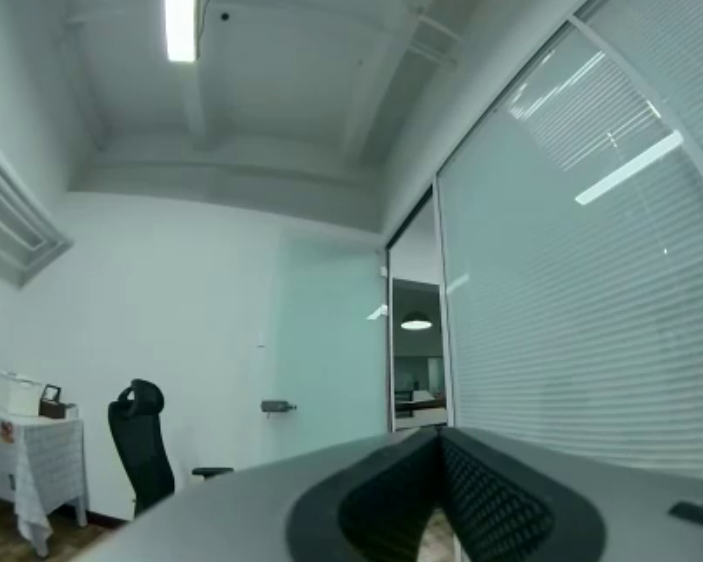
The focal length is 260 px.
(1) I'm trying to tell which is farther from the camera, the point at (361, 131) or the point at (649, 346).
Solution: the point at (361, 131)
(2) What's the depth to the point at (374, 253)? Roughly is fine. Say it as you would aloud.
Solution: two hundred fourteen centimetres
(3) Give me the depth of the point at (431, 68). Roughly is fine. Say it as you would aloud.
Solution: one hundred seventy centimetres
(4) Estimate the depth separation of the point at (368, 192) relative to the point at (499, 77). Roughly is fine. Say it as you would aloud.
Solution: one hundred fifty centimetres
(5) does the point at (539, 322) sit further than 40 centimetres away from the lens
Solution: yep
